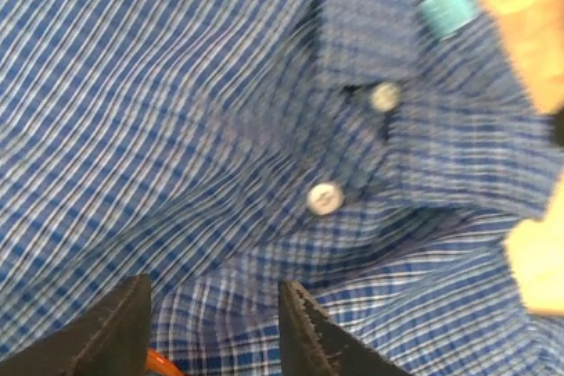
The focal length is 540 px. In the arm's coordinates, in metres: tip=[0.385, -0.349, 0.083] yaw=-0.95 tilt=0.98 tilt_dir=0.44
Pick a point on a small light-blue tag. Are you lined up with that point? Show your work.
Small light-blue tag: at (451, 6)
Spot straight below the gripper: (179, 282)
Offset right in the picture ≈ 0.119 m
Offset up in the picture ≈ 0.122 m
Picture right, in the arm's axes = (cos(yaw), sin(yaw)) = (cos(-0.95), sin(-0.95)) = (0.582, -0.813)
Picture up, in the arm's axes = (-sin(yaw), cos(yaw)) = (0.813, 0.582)
Move = offset right × picture right + offset up × picture up = 0.119 × (0.582, -0.813) + 0.122 × (0.813, 0.582) = (0.168, -0.026) m
Goal = tip + move = (0.385, -0.349) + (0.168, -0.026) = (0.553, -0.375) m
Length of the move = √(0.168² + (-0.026)²) = 0.170 m
Lined up (within 0.02 m)? 0.170 ≥ 0.02, so no
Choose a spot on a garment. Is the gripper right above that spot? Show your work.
Garment: at (78, 78)
Spot straight below the gripper: (179, 282)
Offset right in the picture ≈ -0.039 m
Offset up in the picture ≈ 0.075 m
Picture right, in the arm's axes = (cos(yaw), sin(yaw)) = (cos(-0.95), sin(-0.95)) = (0.582, -0.813)
Picture up, in the arm's axes = (-sin(yaw), cos(yaw)) = (0.813, 0.582)
Move = offset right × picture right + offset up × picture up = -0.039 × (0.582, -0.813) + 0.075 × (0.813, 0.582) = (0.038, 0.075) m
Goal = tip + move = (0.385, -0.349) + (0.038, 0.075) = (0.423, -0.274) m
Length of the move = √(0.038² + 0.075²) = 0.084 m
Lined up (within 0.02 m)? 0.084 ≥ 0.02, so no
